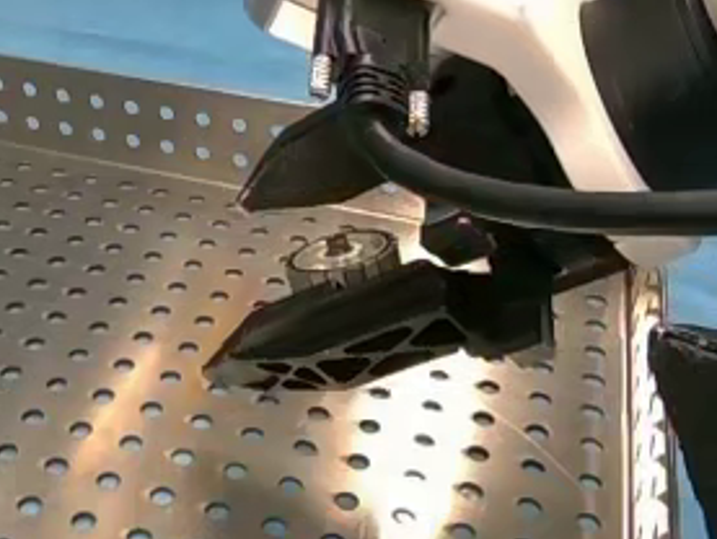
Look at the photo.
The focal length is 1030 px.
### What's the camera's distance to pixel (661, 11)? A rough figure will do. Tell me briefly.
Roughly 190mm from the viewpoint.

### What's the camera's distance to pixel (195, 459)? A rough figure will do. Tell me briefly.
Roughly 258mm from the viewpoint.

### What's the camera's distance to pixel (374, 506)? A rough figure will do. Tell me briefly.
Roughly 254mm from the viewpoint.

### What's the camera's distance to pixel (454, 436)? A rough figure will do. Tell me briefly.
Roughly 278mm from the viewpoint.

